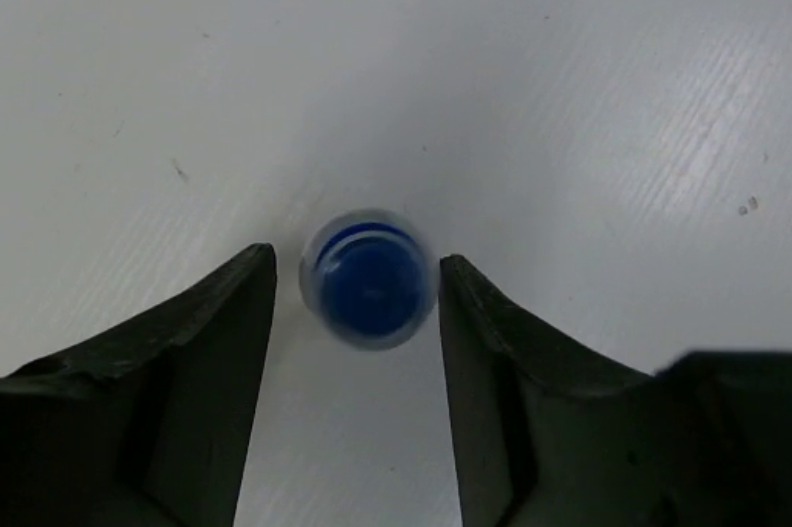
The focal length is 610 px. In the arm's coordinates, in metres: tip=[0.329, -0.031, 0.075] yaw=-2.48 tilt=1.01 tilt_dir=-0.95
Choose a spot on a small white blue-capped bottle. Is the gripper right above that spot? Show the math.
Small white blue-capped bottle: pixel (368, 281)
Spot straight below the gripper: (353, 264)
Error right in the image ≈ 0.003 m
Error up in the image ≈ -0.003 m
Image right, in the arm's axes = (cos(yaw), sin(yaw)) = (cos(-2.48), sin(-2.48)) = (-0.789, -0.614)
Image up, in the arm's axes = (-sin(yaw), cos(yaw)) = (0.614, -0.789)
Move = error right × image right + error up × image up = 0.003 × (-0.789, -0.614) + (-0.003) × (0.614, -0.789) = (-0.004, 0.001) m
Target = tip + move = (0.329, -0.031) + (-0.004, 0.001) = (0.325, -0.030) m
Distance to move = √((-0.004)² + 0.001²) = 0.004 m
Lined up (within 0.02 m)? 0.004 < 0.02, so yes
